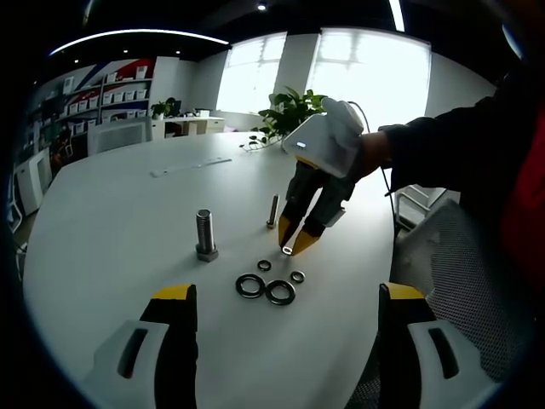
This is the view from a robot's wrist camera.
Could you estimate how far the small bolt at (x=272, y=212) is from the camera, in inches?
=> About 12.0 inches
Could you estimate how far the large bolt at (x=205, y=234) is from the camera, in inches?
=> About 8.2 inches
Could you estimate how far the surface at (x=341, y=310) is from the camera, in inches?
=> About 7.5 inches
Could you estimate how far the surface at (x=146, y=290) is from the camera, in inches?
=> About 6.0 inches
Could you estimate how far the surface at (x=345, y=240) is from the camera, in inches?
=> About 12.9 inches
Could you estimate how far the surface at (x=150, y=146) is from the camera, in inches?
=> About 27.4 inches
